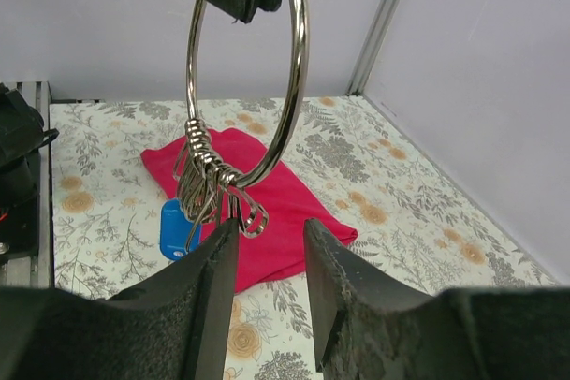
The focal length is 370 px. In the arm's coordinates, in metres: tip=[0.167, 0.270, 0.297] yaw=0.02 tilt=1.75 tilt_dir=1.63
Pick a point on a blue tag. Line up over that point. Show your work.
Blue tag: pixel (175, 226)
Where the gripper would land: below the picture
Error right in the picture ≈ -0.043 m
Error up in the picture ≈ 0.030 m
Picture right, in the arm's axes = (cos(yaw), sin(yaw)) = (cos(0.02), sin(0.02)) = (1.000, 0.020)
Picture up, in the arm's axes = (-sin(yaw), cos(yaw)) = (-0.020, 1.000)
Move = error right · picture right + error up · picture up = -0.043 · (1.000, 0.020) + 0.030 · (-0.020, 1.000) = (-0.044, 0.029) m
Target = tip + move = (0.167, 0.270) + (-0.044, 0.029) = (0.123, 0.299) m
Length of the move = √((-0.044)² + 0.029²) = 0.053 m
Already lined up (within 0.02 m)? 0.053 ≥ 0.02, so no
